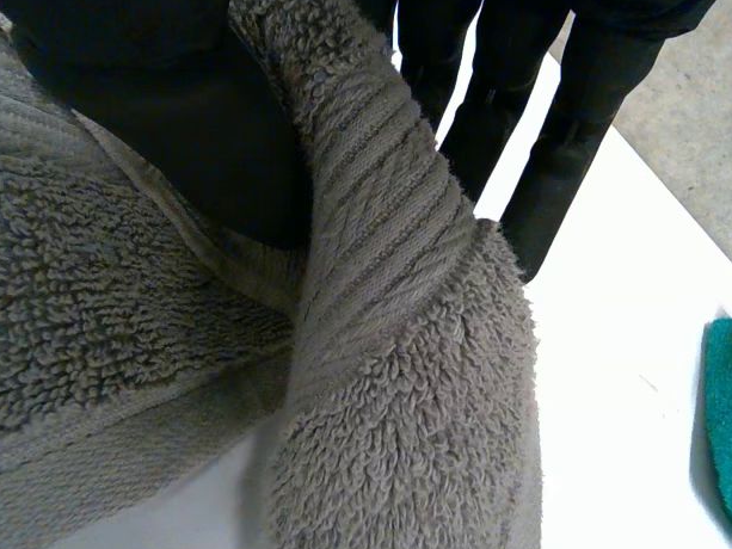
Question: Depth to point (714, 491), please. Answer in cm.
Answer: 24.3 cm.

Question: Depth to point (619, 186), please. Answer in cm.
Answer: 43.4 cm.

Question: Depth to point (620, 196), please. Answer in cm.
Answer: 41.7 cm.

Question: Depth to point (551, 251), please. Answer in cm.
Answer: 27.9 cm.

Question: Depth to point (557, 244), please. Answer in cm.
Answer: 28.9 cm.

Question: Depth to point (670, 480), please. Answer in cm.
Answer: 22.7 cm.

